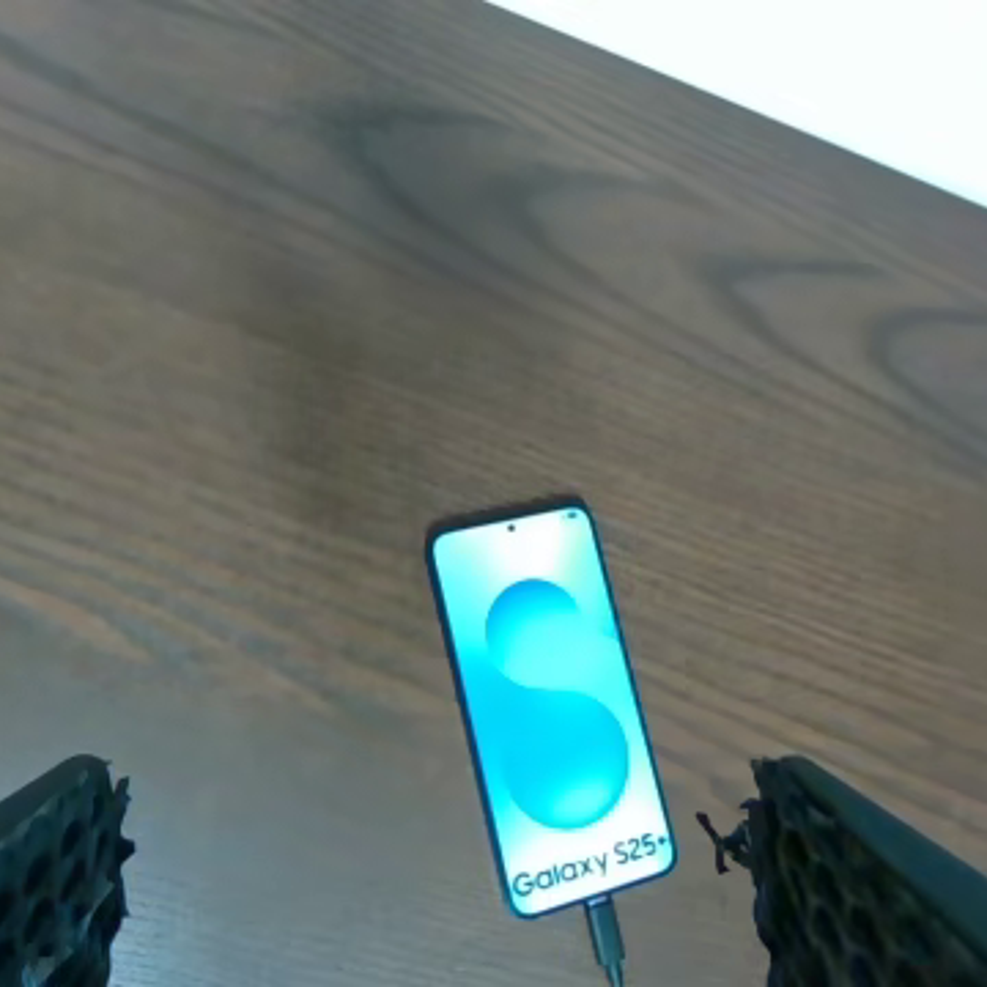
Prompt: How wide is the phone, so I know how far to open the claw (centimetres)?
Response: 7.1 cm

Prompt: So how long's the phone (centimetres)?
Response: 16.0 cm

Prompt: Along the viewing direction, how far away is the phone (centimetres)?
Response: 35.8 cm

